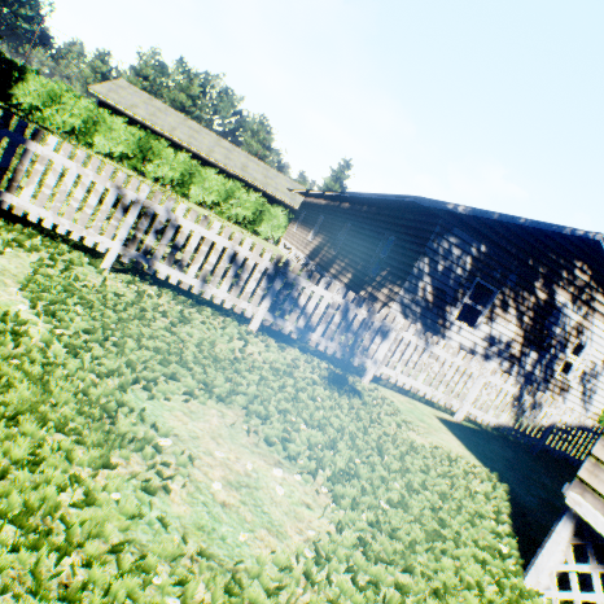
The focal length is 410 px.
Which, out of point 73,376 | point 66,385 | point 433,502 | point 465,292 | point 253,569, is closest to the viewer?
point 253,569

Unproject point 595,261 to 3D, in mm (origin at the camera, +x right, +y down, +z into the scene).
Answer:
(10051, -1406, 13174)

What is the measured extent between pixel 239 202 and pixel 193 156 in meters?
5.87

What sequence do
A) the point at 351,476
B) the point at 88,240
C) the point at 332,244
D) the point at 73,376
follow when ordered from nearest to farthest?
the point at 73,376 < the point at 351,476 < the point at 88,240 < the point at 332,244

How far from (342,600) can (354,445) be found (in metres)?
2.15

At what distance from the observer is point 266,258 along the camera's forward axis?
7.15 meters

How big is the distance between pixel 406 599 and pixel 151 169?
30987mm

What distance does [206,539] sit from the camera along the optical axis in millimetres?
2688

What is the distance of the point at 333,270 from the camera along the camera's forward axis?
18096mm

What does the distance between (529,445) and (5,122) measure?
1232 cm

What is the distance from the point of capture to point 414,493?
4.53 meters

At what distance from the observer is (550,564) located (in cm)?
380

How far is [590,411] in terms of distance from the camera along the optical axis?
14930 millimetres

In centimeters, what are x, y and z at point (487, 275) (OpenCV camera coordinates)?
(589, -85, 1250)

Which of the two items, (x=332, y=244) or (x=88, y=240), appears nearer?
(x=88, y=240)

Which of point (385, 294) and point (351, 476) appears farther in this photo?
point (385, 294)

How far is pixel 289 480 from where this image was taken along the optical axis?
3.74 m

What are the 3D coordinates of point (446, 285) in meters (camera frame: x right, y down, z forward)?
(4.47, -0.51, 12.31)

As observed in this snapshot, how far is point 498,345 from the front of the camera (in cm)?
1327

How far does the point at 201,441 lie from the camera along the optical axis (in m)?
3.65

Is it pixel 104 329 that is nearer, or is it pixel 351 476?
pixel 351 476

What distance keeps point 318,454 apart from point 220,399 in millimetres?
1149

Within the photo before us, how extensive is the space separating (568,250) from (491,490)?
34.1 ft
